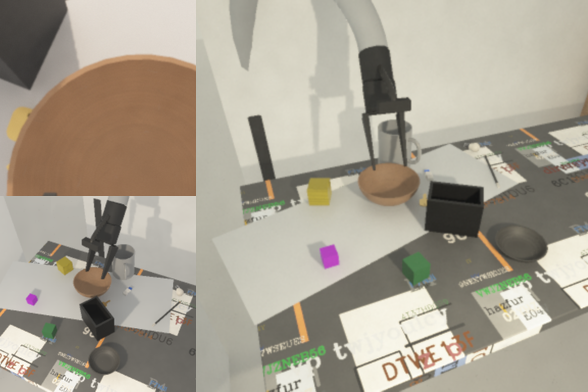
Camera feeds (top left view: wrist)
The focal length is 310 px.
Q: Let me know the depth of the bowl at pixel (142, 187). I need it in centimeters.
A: Depth: 19.1 centimeters.
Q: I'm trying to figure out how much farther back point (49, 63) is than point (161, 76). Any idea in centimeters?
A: Just about 4.6 centimeters.
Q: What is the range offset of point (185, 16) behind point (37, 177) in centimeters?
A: Around 5.3 centimeters, I think.
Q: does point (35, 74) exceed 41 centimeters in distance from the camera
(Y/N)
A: N
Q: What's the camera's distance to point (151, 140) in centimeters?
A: Somewhere near 19.9 centimeters.
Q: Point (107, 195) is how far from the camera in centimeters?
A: Roughly 19.1 centimeters from the viewpoint.
